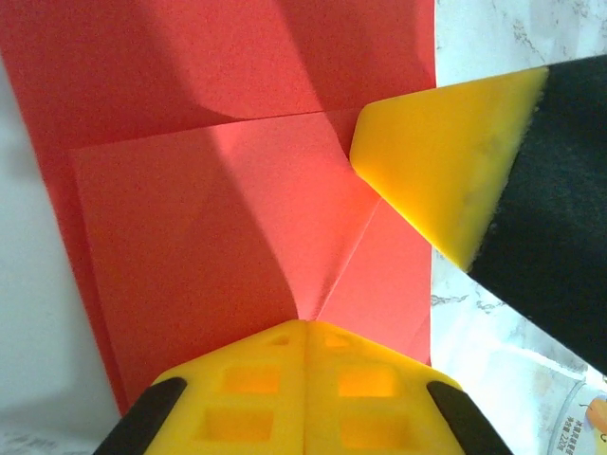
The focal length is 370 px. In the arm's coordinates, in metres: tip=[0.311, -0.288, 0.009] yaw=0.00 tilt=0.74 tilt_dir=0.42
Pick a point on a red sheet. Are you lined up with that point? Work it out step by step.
Red sheet: at (112, 70)
Where the gripper would land if lowered straight down: (306, 341)
Offset right in the image ≈ -0.039 m
Offset up in the image ≈ 0.062 m
Image right, in the arm's axes = (cos(yaw), sin(yaw)) = (cos(0.00), sin(0.00)) = (1.000, 0.000)
Image up, in the arm's axes = (-sin(yaw), cos(yaw)) = (0.000, 1.000)
Move = offset right * image right + offset up * image up = -0.039 * (1.000, 0.000) + 0.062 * (0.000, 1.000) = (-0.039, 0.062) m
New position = tip + move = (0.311, -0.288) + (-0.039, 0.062) = (0.272, -0.226) m
Length of the move = sqrt((-0.039)^2 + 0.062^2) = 0.073 m
Lined up (within 0.02 m)? 0.073 >= 0.02, so no
